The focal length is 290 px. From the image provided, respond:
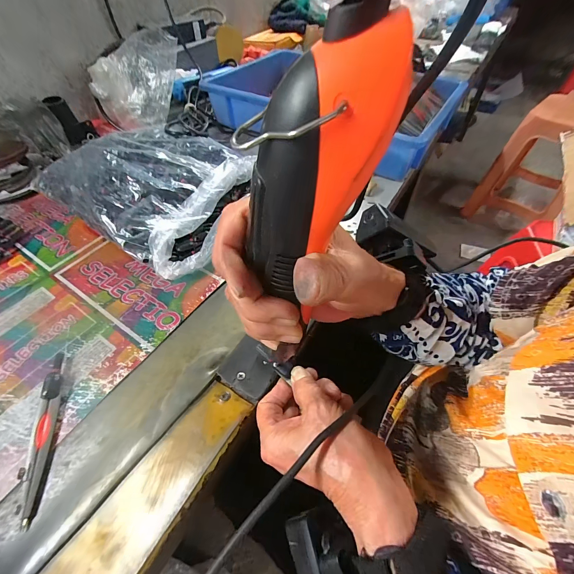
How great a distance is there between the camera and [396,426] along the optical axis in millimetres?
331

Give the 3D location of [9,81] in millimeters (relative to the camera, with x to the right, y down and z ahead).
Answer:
(-457, -340, 486)

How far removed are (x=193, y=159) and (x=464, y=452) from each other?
0.474 meters

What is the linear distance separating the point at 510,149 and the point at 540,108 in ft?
0.507

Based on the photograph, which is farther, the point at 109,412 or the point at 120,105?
the point at 120,105

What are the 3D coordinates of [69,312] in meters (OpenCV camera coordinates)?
(-0.237, 0.027, 0.323)

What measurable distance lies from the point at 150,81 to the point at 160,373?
52.3 cm

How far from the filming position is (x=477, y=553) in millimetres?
172

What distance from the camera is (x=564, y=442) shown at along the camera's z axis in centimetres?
16.5

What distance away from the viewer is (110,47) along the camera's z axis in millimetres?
581

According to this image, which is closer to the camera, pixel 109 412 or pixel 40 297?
pixel 109 412

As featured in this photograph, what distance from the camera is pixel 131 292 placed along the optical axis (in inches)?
13.37

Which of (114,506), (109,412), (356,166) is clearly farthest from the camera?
(109,412)

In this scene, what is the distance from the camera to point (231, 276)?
13.1cm

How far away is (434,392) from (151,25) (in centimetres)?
86.3

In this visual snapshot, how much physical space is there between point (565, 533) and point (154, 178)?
483 mm

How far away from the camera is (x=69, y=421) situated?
25.4 centimetres

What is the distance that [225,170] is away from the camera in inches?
16.08

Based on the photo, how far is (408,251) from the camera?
217mm

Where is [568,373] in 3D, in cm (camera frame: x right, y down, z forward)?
(16.6, 5.1, 16.8)

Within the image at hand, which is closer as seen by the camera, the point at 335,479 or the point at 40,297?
the point at 335,479

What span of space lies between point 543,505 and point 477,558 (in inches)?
1.95

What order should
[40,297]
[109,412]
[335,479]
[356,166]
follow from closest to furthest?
[356,166] → [335,479] → [109,412] → [40,297]
